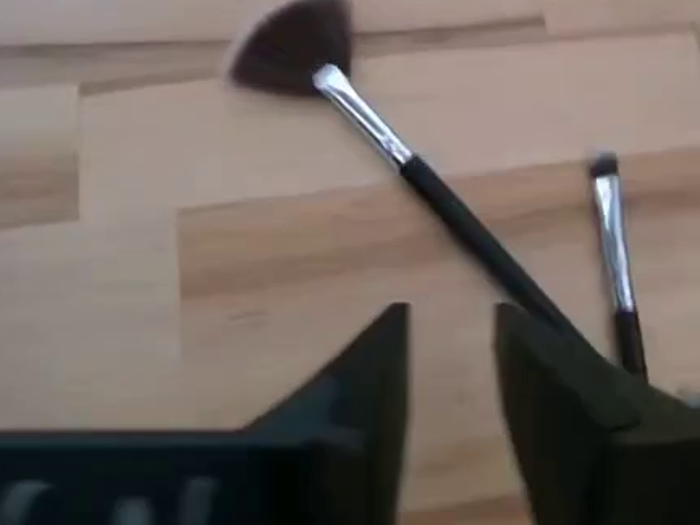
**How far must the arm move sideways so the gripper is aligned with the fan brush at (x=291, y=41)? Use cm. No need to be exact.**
From here, 5 cm to the left.

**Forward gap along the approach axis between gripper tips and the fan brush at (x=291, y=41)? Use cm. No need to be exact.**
Still 8 cm.

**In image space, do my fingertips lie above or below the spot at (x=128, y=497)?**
The fingertips appear above the spot at (x=128, y=497) in the photo.

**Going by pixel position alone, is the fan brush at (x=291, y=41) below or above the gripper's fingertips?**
In the camera image, the fan brush at (x=291, y=41) is above the gripper's fingertips.

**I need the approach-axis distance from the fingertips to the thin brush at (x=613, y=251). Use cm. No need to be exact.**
It's 5 cm.

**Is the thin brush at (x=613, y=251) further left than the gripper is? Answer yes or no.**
no

